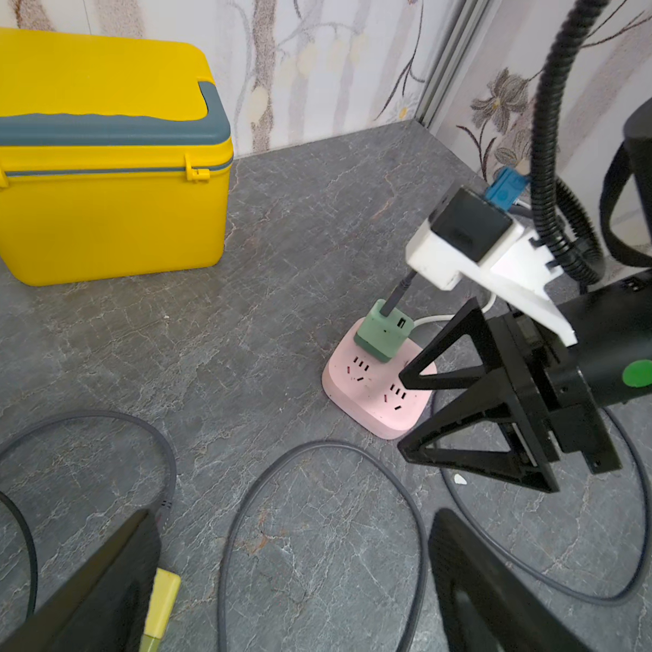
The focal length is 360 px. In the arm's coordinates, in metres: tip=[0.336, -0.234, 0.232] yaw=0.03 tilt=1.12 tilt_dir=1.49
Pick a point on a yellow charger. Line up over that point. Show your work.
Yellow charger: at (163, 603)
Where the gripper would land: (228, 582)
Gap right in the picture ≈ -0.042 m
Gap up in the picture ≈ -0.013 m
Picture right, in the arm's axes = (cos(yaw), sin(yaw)) = (cos(0.03), sin(0.03)) = (1.000, 0.030)
Picture up, in the arm's axes = (-sin(yaw), cos(yaw)) = (-0.030, 1.000)
Move = gap right × picture right + gap up × picture up = -0.042 × (1.000, 0.030) + (-0.013) × (-0.030, 1.000) = (-0.042, -0.014) m
Target = tip + move = (0.336, -0.234) + (-0.042, -0.014) = (0.294, -0.248) m
Distance to move = √((-0.042)² + (-0.014)²) = 0.044 m
Already lined up (within 0.02 m)? 0.044 ≥ 0.02, so no
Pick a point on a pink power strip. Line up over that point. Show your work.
Pink power strip: at (375, 389)
Where the gripper would land: (228, 582)
Gap right in the picture ≈ 0.122 m
Gap up in the picture ≈ 0.140 m
Picture right, in the arm's axes = (cos(yaw), sin(yaw)) = (cos(0.03), sin(0.03)) = (1.000, 0.030)
Picture up, in the arm's axes = (-sin(yaw), cos(yaw)) = (-0.030, 1.000)
Move = gap right × picture right + gap up × picture up = 0.122 × (1.000, 0.030) + 0.140 × (-0.030, 1.000) = (0.118, 0.144) m
Target = tip + move = (0.336, -0.234) + (0.118, 0.144) = (0.454, -0.090) m
Distance to move = √(0.118² + 0.144²) = 0.186 m
Already lined up (within 0.02 m)? 0.186 ≥ 0.02, so no
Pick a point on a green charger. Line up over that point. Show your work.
Green charger: at (383, 336)
Where the gripper would land: (228, 582)
Gap right in the picture ≈ 0.119 m
Gap up in the picture ≈ 0.173 m
Picture right, in the arm's axes = (cos(yaw), sin(yaw)) = (cos(0.03), sin(0.03)) = (1.000, 0.030)
Picture up, in the arm's axes = (-sin(yaw), cos(yaw)) = (-0.030, 1.000)
Move = gap right × picture right + gap up × picture up = 0.119 × (1.000, 0.030) + 0.173 × (-0.030, 1.000) = (0.114, 0.177) m
Target = tip + move = (0.336, -0.234) + (0.114, 0.177) = (0.450, -0.057) m
Distance to move = √(0.114² + 0.177²) = 0.211 m
Already lined up (within 0.02 m)? 0.211 ≥ 0.02, so no
